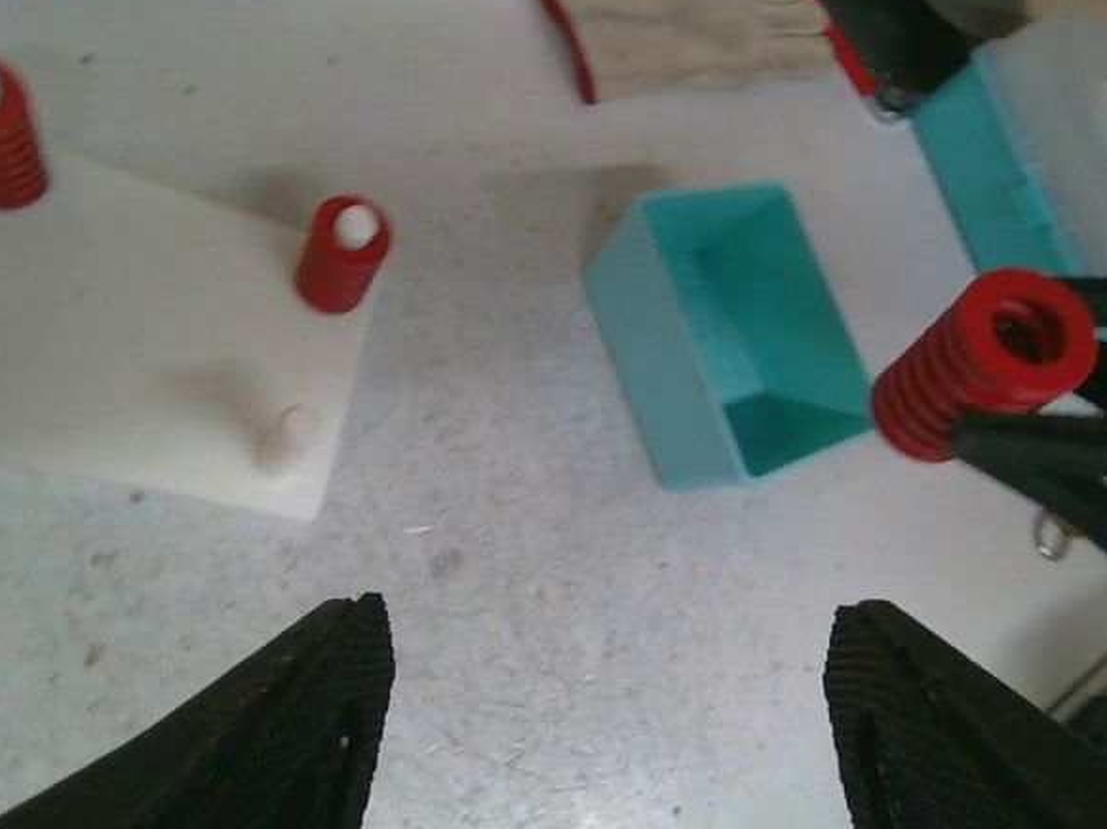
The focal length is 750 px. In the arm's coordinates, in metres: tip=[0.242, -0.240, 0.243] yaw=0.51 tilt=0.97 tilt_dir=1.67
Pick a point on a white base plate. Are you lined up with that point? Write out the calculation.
White base plate: pixel (155, 333)
Spot straight below the gripper: (317, 681)
Gap right in the picture ≈ -0.081 m
Gap up in the picture ≈ 0.122 m
Picture right, in the arm's axes = (cos(yaw), sin(yaw)) = (cos(0.51), sin(0.51)) = (0.873, 0.488)
Picture up, in the arm's axes = (-sin(yaw), cos(yaw)) = (-0.488, 0.873)
Move = gap right × picture right + gap up × picture up = -0.081 × (0.873, 0.488) + 0.122 × (-0.488, 0.873) = (-0.130, 0.067) m
Goal = tip + move = (0.242, -0.240) + (-0.130, 0.067) = (0.112, -0.173) m
Length of the move = √((-0.130)² + 0.067²) = 0.146 m
Lined up (within 0.02 m)? 0.146 ≥ 0.02, so no
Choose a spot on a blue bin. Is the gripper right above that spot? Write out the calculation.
Blue bin: pixel (735, 354)
Spot straight below the gripper: (317, 681)
Gap right in the picture ≈ 0.207 m
Gap up in the picture ≈ 0.183 m
Picture right, in the arm's axes = (cos(yaw), sin(yaw)) = (cos(0.51), sin(0.51)) = (0.873, 0.488)
Picture up, in the arm's axes = (-sin(yaw), cos(yaw)) = (-0.488, 0.873)
Move = gap right × picture right + gap up × picture up = 0.207 × (0.873, 0.488) + 0.183 × (-0.488, 0.873) = (0.091, 0.261) m
Goal = tip + move = (0.242, -0.240) + (0.091, 0.261) = (0.333, 0.021) m
Length of the move = √(0.091² + 0.261²) = 0.276 m
Lined up (within 0.02 m)? 0.276 ≥ 0.02, so no
